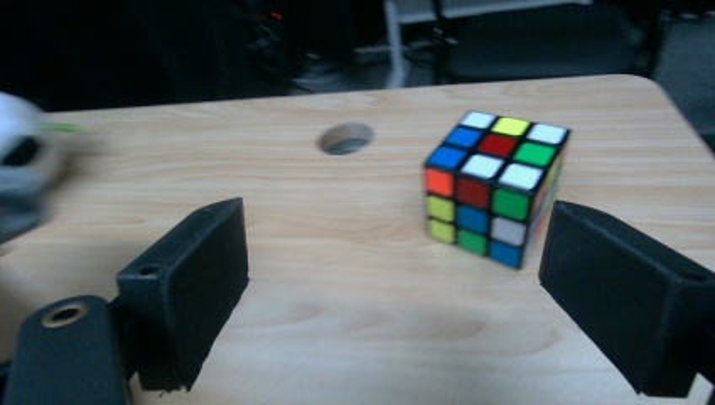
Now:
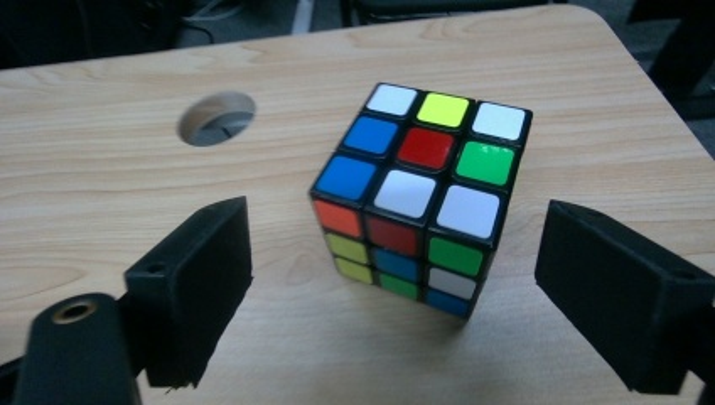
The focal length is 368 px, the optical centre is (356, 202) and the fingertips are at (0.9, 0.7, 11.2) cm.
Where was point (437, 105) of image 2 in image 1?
[507, 123]
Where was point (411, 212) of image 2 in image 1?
[484, 176]
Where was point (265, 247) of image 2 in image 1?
[377, 217]
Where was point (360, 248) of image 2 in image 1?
[449, 207]
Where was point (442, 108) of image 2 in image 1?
[510, 125]
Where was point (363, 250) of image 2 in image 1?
[451, 208]
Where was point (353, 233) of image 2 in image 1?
[447, 193]
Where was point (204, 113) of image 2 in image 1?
[335, 136]
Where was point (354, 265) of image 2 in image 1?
[443, 225]
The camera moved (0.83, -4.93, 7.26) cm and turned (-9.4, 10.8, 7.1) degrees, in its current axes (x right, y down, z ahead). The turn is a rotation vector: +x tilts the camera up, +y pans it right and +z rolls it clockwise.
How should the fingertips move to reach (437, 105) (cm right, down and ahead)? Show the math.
Match in image 1: (507, 123)
Lens distortion: small
With the camera's turn undone = (507, 123) rotated by (9.4, -10.8, -7.1) degrees = (422, 49)
Disparity in y = 49 − 105 = -56 px
Pixels from centre = 49 − 202 = -153 px
Depth = (focal length × move down − pixels from centre × move ahead) / disparity = (368 × (-4.93) − (-153) × 7.26) / (-56) = (-1814.24 − (-1110.78)) / (-56) = -703.46 / (-56) = 12.6 cm
Right of the camera = (x − centre x) × depth / focal length = (437 − 356) × 12.6 / 368 = 2.8 cm
Down from the camera = (y − centre y) × depth / focal length = (105 − 202) × 12.6 / 368 = -3.3 cm
Offset = (right, down, depth) − fingertips = (2.8, -3.3, 12.6) − (0.9, 0.7, 11.2) = (1.9, -4.0, 1.4) cm
Would the fingertips close on that exact spot? no
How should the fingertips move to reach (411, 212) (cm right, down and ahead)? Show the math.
Match in image 1: (484, 176)
Lens distortion: small
With the camera's turn undone = (484, 176) rotated by (9.4, -10.8, -7.1) degrees = (405, 105)
Disparity in y = 105 − 212 = -107 px
Pixels from centre = 105 − 202 = -97 px
Depth = (focal length × move down − pixels from centre × move ahead) / disparity = (368 × (-4.93) − (-97) × 7.26) / (-107) = (-1814.24 − (-704.22)) / (-107) = -1110.02 / (-107) = 10.4 cm
Right of the camera = (x − centre x) × depth / focal length = (411 − 356) × 10.4 / 368 = 1.6 cm
Down from the camera = (y − centre y) × depth / focal length = (212 − 202) × 10.4 / 368 = 0.3 cm
Offset = (right, down, depth) − fingertips = (1.6, 0.3, 10.4) − (0.9, 0.7, 11.2) = (0.7, -0.4, -0.8) cm
Would the fingertips close on that exact spot? yes
